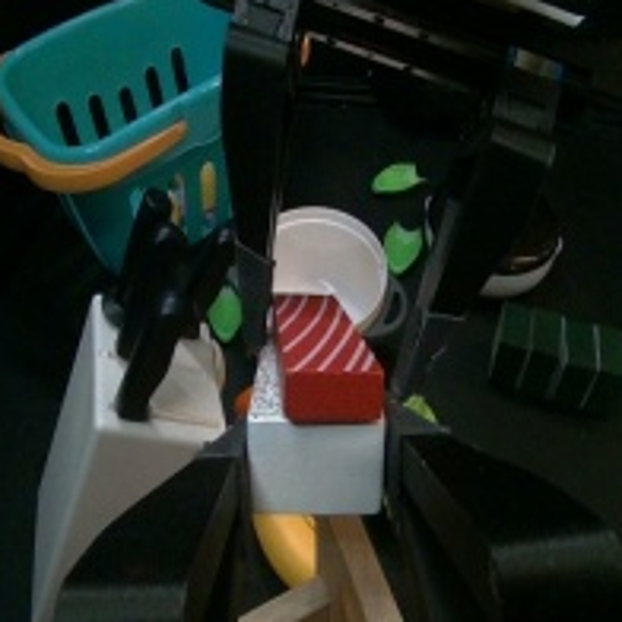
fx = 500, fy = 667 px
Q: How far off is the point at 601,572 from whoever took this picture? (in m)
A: Approximately 0.071 meters.
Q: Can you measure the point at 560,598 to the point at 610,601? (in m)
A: Approximately 0.008 meters.
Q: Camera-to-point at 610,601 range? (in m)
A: Depth: 0.071 meters.
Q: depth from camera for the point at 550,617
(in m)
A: That's 0.070 meters.
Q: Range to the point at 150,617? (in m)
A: It's 0.068 meters away.
